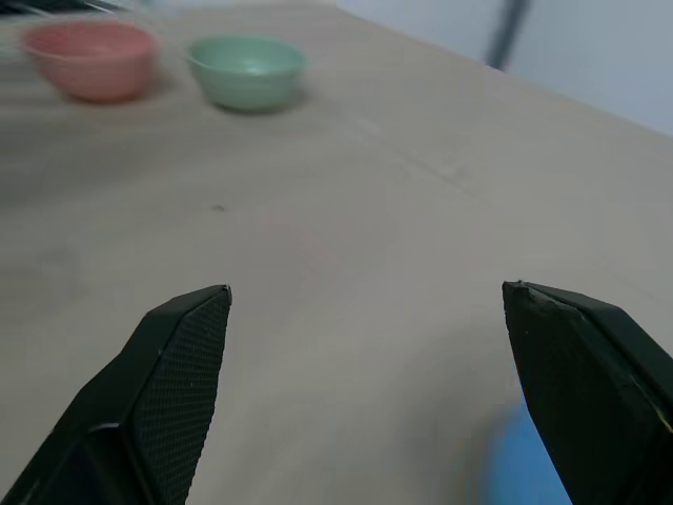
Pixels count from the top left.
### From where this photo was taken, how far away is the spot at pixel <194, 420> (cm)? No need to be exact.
8 centimetres

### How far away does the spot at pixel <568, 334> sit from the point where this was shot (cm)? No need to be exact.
7 centimetres

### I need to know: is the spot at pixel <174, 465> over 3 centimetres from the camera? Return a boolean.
true

